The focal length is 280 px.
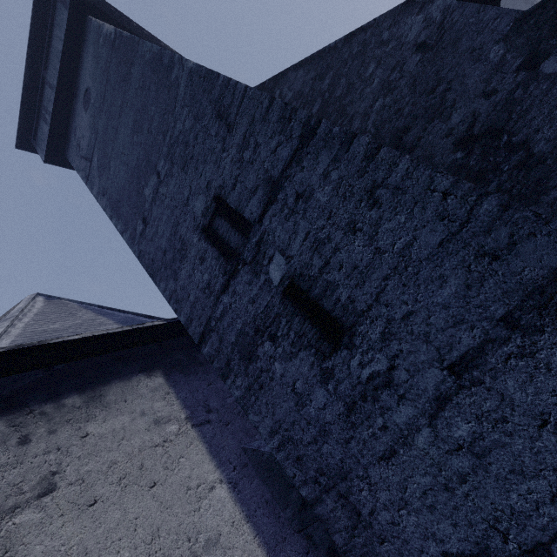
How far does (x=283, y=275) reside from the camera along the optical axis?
10.2 feet

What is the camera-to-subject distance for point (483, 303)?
2.01 m

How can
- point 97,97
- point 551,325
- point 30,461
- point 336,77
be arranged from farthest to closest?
point 97,97
point 336,77
point 30,461
point 551,325

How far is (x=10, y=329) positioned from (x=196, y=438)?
11.9 feet

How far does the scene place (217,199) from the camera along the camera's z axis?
377cm

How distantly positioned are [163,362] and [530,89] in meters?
6.47

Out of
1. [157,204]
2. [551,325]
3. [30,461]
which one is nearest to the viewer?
[551,325]

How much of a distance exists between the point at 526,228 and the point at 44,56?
1082 centimetres

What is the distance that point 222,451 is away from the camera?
12.6 ft

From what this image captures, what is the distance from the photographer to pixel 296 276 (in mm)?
3014

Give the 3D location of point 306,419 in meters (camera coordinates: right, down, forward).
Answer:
(0.30, 1.51, 2.99)

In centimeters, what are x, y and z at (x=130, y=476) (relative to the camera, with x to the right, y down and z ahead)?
(-167, 223, 314)

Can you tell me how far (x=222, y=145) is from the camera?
3.67 m

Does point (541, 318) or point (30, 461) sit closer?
point (541, 318)

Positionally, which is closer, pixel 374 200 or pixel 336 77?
pixel 374 200

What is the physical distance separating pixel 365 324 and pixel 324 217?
1109 millimetres

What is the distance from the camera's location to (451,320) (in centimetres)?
214

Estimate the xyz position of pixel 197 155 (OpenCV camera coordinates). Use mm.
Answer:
(-1155, -1766, 3994)

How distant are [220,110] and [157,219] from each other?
2054mm

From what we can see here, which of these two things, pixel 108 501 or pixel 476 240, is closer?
pixel 476 240

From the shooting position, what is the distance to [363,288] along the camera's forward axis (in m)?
2.56

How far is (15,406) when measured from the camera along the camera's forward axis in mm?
3158

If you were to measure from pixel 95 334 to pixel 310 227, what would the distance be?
10.1ft
